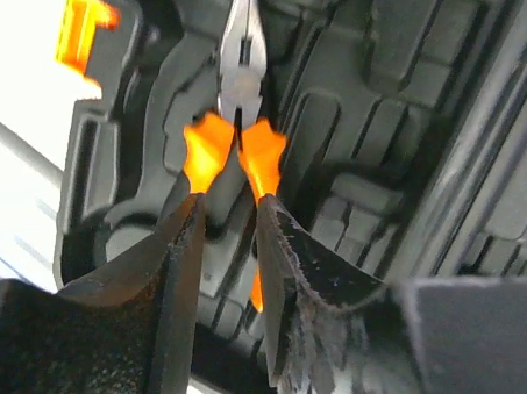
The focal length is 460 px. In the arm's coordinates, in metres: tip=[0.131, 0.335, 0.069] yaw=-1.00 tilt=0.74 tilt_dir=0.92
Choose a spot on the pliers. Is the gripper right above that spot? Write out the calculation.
Pliers: at (242, 55)
Where the gripper would land: (252, 183)
Gap right in the picture ≈ -0.007 m
Gap up in the picture ≈ 0.048 m
Picture right, in the arm's axes = (cos(yaw), sin(yaw)) = (cos(-1.00), sin(-1.00)) = (0.540, -0.841)
Picture up, in the arm's axes = (-sin(yaw), cos(yaw)) = (0.841, 0.540)
Move = gap right · picture right + gap up · picture up = -0.007 · (0.540, -0.841) + 0.048 · (0.841, 0.540) = (0.037, 0.032) m
New position = tip + move = (0.131, 0.335) + (0.037, 0.032) = (0.168, 0.367) m
Distance to move = √(0.037² + 0.032²) = 0.049 m
Lined up (within 0.02 m)? 0.049 ≥ 0.02, so no
